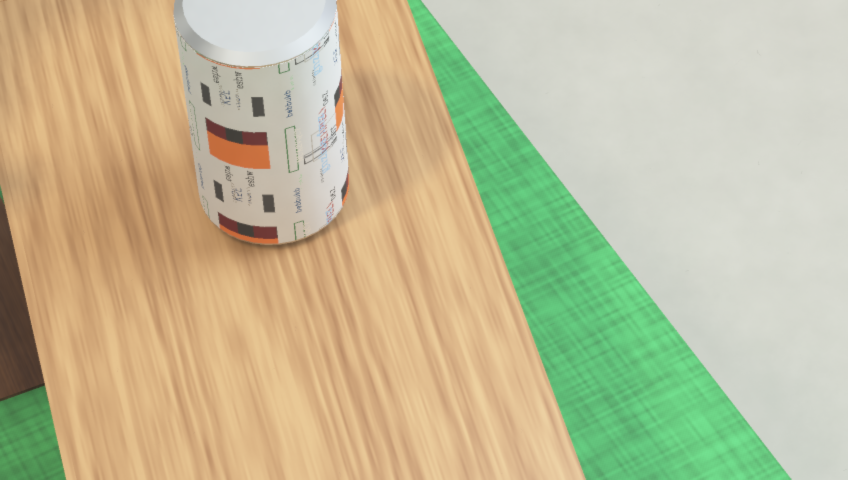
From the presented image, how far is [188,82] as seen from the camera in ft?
3.526

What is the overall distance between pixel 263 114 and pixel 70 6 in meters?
0.201

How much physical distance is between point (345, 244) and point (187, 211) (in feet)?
0.237

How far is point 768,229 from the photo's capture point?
2.326 m

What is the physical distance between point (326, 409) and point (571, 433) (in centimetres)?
24.4

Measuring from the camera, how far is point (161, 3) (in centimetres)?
122.9

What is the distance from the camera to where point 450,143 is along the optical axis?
1170 millimetres

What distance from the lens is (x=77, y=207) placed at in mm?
1152

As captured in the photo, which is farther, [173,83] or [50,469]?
[50,469]

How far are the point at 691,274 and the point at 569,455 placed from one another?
1.245 meters

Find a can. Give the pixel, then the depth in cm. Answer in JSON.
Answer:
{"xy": [265, 114], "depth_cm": 106.5}

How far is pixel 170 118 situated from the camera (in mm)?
1184

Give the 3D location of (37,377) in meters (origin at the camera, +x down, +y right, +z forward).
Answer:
(0.069, -0.195, 1.323)

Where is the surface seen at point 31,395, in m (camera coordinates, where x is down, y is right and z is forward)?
(0.078, -0.197, 1.319)

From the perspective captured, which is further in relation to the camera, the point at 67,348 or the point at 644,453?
the point at 644,453

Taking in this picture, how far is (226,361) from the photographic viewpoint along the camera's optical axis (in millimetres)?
1098

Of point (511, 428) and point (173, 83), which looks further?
point (173, 83)

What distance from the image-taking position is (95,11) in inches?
48.28
